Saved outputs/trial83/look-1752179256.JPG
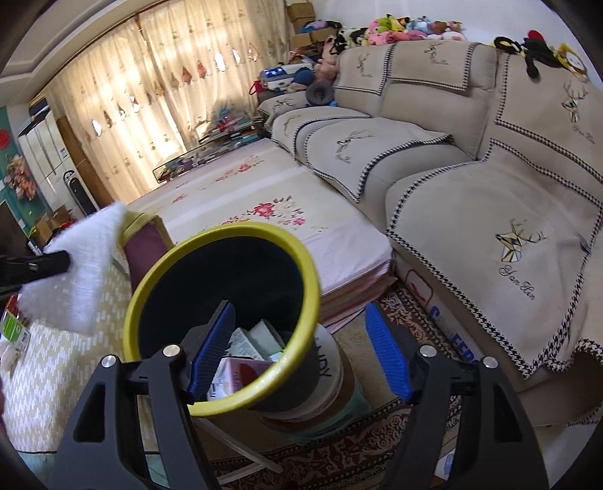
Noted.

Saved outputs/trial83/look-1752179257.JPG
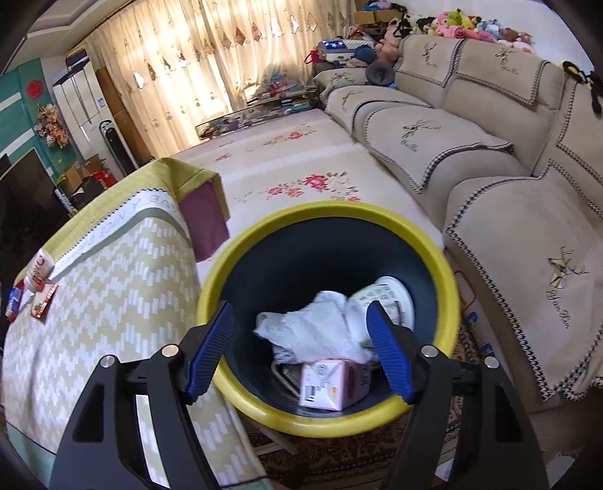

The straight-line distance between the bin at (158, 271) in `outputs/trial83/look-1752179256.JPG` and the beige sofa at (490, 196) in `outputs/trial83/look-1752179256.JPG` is 0.790 metres.
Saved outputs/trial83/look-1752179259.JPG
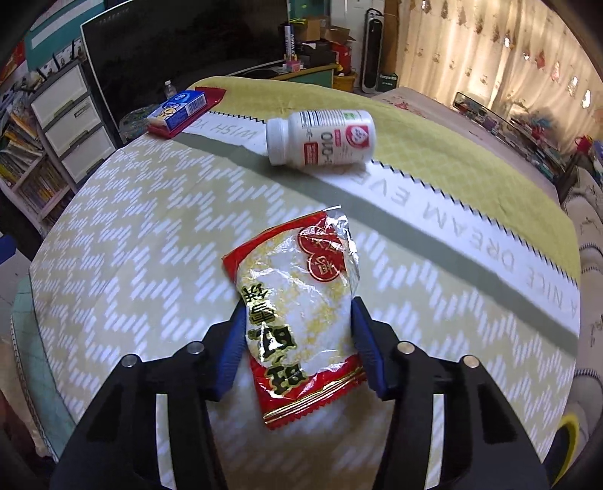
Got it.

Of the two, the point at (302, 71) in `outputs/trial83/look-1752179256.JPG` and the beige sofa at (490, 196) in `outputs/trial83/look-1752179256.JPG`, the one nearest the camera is the beige sofa at (490, 196) in `outputs/trial83/look-1752179256.JPG`.
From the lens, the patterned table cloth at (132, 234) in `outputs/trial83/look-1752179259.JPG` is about 0.162 metres away.
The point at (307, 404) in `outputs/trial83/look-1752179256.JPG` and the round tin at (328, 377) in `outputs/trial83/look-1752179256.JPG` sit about 0.064 metres from each other.
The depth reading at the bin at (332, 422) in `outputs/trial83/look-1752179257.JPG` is 0.122 metres.
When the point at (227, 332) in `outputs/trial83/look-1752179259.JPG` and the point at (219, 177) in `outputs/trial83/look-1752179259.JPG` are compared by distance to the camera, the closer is the point at (227, 332) in `outputs/trial83/look-1752179259.JPG`.
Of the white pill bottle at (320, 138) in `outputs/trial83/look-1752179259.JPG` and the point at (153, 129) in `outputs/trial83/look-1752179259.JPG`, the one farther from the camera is the point at (153, 129) in `outputs/trial83/look-1752179259.JPG`.
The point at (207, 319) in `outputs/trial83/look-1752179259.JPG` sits 0.126 metres from the camera.
